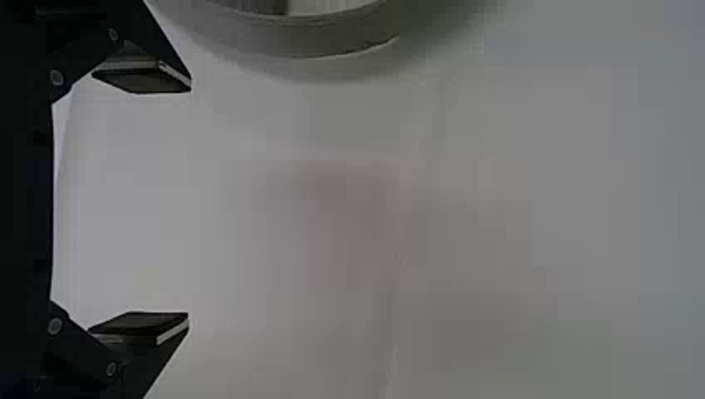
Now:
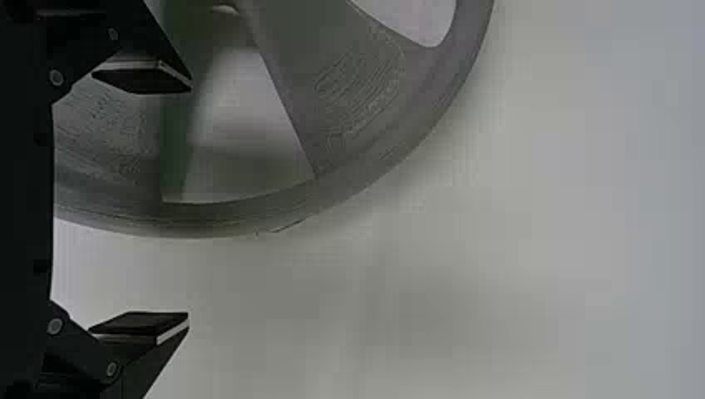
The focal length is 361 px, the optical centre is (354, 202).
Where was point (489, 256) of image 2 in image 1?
[541, 85]
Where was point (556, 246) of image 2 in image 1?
[605, 76]
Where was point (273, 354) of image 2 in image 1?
[360, 164]
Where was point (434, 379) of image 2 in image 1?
[495, 189]
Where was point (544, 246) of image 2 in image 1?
[593, 76]
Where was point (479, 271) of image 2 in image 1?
[532, 98]
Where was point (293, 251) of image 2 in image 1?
[373, 83]
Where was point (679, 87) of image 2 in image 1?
out of view
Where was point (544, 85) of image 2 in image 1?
out of view
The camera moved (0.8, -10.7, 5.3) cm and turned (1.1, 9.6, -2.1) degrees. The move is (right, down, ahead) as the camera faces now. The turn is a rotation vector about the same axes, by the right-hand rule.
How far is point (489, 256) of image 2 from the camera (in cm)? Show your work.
Same point in image 1: (541, 85)
Lens distortion: small
With the camera's turn undone = (541, 85) rotated by (-1.1, -9.6, 2.1) degrees = (473, 106)
Disparity in y = 106 - 256 = -150 px
Pixels from centre = 106 - 202 = -96 px
Depth = (focal length · move down - pixels from centre · move ahead) / disparity = (361 · (-10.7) - (-96) · 5.3) / (-150) = (-3862.7 - (-508.8)) / (-150) = -3353.9 / (-150) = 22.4 cm
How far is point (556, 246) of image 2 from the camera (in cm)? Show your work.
Same point in image 1: (605, 76)
Lens distortion: small
With the camera's turn undone = (605, 76) rotated by (-1.1, -9.6, 2.1) degrees = (527, 102)
Disparity in y = 102 - 246 = -144 px
Pixels from centre = 102 - 202 = -100 px
Depth = (focal length · move down - pixels from centre · move ahead) / disparity = (361 · (-10.7) - (-100) · 5.3) / (-144) = (-3862.7 - (-530)) / (-144) = -3332.7 / (-144) = 23.1 cm
